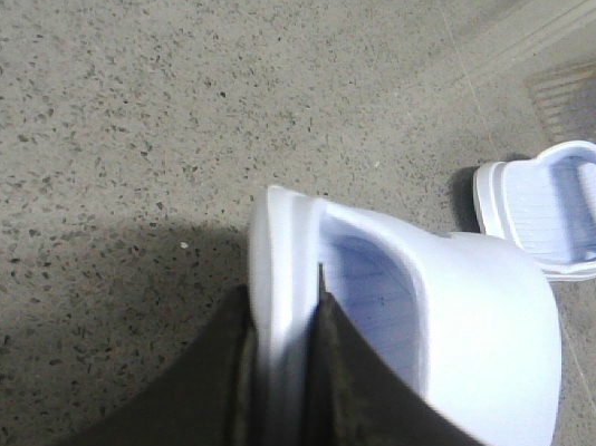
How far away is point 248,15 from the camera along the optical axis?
29.3 cm

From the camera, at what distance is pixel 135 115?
0.728 ft

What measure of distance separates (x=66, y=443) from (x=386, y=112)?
315mm

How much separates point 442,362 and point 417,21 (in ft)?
1.13

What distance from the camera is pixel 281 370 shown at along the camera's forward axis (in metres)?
0.11

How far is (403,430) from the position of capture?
71 mm

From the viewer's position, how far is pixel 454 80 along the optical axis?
1.420 ft

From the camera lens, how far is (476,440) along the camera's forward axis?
0.07m

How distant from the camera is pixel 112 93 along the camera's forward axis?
21.8 centimetres

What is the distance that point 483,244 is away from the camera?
202mm

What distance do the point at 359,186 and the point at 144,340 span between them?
155 millimetres

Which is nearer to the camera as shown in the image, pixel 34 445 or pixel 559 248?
pixel 34 445

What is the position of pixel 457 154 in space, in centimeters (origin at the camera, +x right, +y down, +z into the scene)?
(11.3, -4.9, 39.1)

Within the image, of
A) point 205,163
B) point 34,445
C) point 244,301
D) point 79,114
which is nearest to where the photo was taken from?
point 244,301

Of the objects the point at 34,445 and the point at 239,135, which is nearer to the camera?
the point at 34,445

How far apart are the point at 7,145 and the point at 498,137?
1.222 ft

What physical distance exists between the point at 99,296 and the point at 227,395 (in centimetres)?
12.4

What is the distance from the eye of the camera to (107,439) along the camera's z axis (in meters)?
0.06

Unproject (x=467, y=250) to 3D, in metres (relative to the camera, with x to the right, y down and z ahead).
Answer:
(0.056, 0.009, 0.185)

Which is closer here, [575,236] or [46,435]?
[46,435]

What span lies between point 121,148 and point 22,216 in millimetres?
48

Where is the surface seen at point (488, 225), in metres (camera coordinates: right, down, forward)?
(0.116, 0.002, 0.340)

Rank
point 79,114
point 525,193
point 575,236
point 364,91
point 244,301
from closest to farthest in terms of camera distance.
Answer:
point 244,301 < point 79,114 < point 364,91 < point 525,193 < point 575,236
